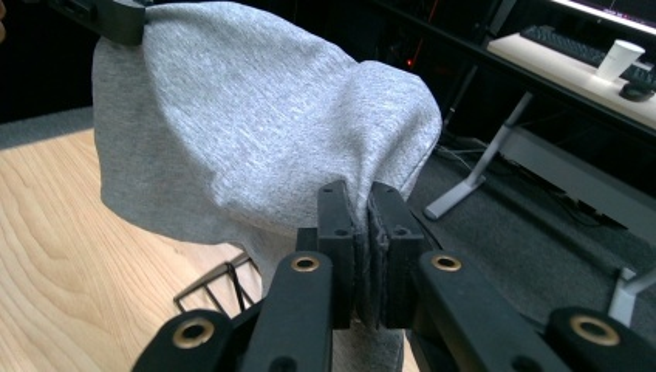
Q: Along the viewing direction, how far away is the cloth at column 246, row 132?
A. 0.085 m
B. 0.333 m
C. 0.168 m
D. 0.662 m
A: C. 0.168 m
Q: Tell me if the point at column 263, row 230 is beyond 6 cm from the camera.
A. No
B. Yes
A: B. Yes
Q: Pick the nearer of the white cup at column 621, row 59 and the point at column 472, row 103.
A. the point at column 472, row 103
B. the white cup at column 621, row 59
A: B. the white cup at column 621, row 59
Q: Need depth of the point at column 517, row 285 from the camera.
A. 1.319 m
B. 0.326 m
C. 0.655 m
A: A. 1.319 m
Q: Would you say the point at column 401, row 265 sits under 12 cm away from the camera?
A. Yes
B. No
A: A. Yes
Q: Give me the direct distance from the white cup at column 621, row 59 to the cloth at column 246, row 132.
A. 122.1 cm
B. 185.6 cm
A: A. 122.1 cm
